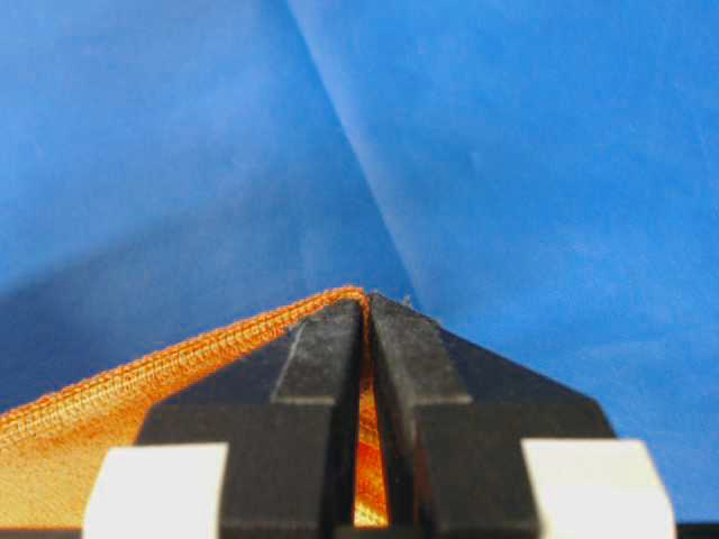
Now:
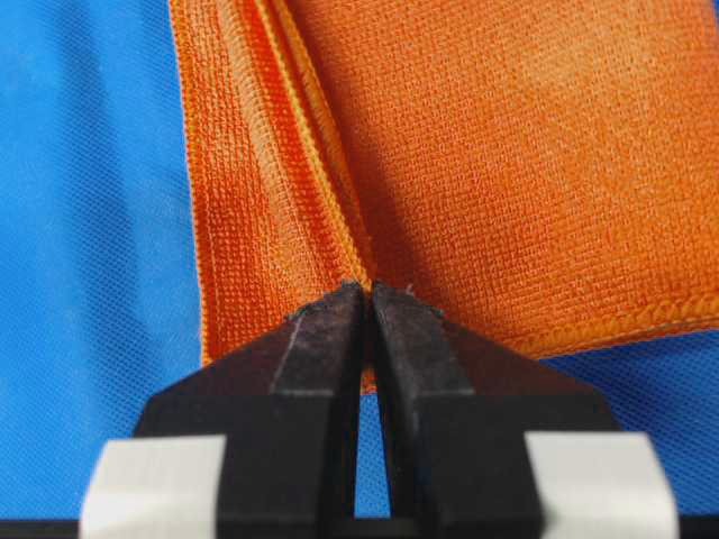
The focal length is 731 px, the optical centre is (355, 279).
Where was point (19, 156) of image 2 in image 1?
out of view
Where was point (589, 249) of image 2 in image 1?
out of view
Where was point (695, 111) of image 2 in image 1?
out of view
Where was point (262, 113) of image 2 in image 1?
out of view
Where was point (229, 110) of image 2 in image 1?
out of view
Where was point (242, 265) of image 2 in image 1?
out of view
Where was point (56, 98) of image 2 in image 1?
out of view
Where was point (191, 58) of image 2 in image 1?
out of view
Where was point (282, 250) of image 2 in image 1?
out of view
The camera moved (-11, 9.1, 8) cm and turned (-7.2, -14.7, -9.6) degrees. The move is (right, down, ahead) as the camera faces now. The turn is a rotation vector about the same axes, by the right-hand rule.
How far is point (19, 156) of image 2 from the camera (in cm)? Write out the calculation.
Match in image 1: out of view, so can't triangulate
Depth ≈ 22.3 cm
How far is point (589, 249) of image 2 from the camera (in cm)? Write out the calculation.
Match in image 1: out of view, so can't triangulate
Depth ≈ 17.8 cm
